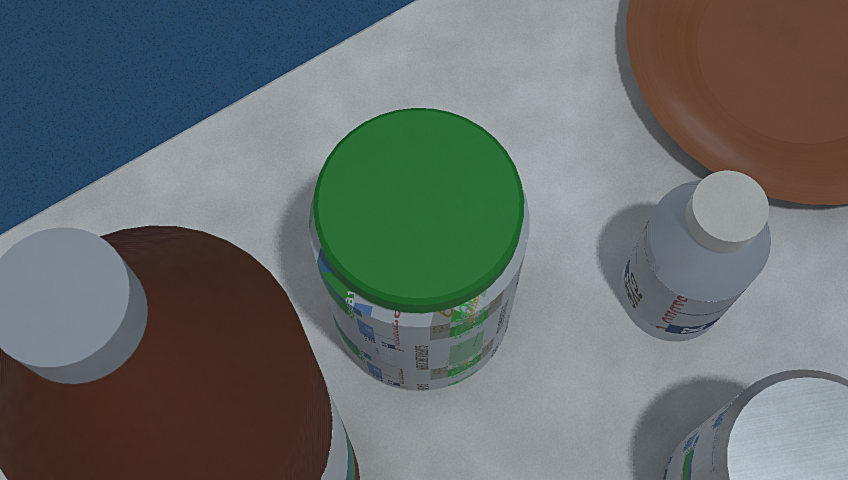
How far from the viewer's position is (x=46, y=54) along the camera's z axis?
1433mm

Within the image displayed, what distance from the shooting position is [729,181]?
1.485 ft

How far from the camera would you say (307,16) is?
144.9 cm

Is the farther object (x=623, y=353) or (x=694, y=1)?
(x=694, y=1)

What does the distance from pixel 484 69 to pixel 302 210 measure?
0.399 feet

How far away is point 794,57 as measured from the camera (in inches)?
23.45

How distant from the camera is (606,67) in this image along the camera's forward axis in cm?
59.9

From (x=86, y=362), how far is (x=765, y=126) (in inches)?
17.07

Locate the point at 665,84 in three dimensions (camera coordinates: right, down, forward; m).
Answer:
(0.122, -0.079, 0.579)

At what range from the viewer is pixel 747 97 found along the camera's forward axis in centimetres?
58.8

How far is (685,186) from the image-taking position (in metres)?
0.484

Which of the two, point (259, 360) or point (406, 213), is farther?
point (406, 213)

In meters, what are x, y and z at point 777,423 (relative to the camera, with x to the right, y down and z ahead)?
(0.132, 0.068, 0.427)

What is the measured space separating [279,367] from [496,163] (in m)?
0.158

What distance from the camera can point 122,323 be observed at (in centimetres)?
23.4

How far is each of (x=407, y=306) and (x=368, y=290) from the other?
0.60 inches

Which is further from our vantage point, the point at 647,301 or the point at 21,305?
the point at 647,301
